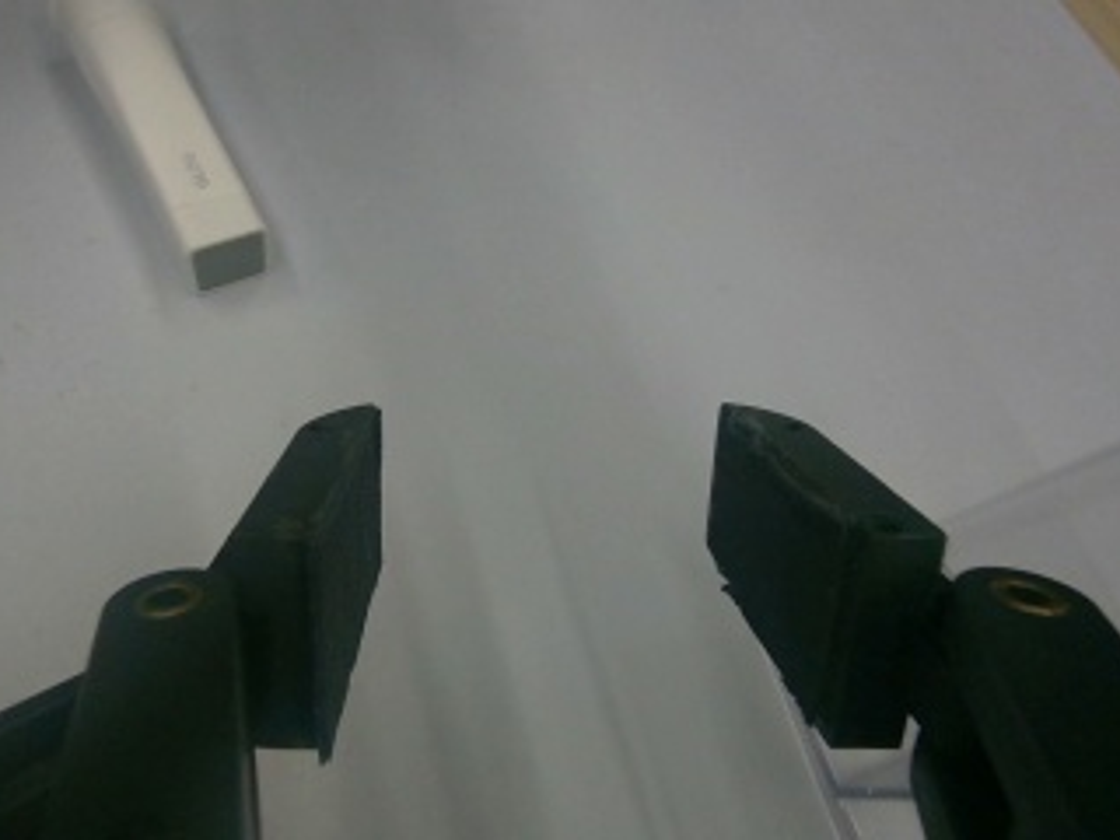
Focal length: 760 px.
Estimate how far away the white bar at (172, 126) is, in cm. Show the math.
Actual span: about 2.0 cm
Edge pixels: (130, 150), (203, 110)
Span in the image = sqrt((203 - 130)^2 + (150 - 110)^2) = 83 px
Depth = focal length * actual span / span in the image = 760 * 2.0 / 83 = 18.3 cm
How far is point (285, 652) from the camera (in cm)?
6.8
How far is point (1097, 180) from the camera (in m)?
0.274
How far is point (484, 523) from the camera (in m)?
0.175
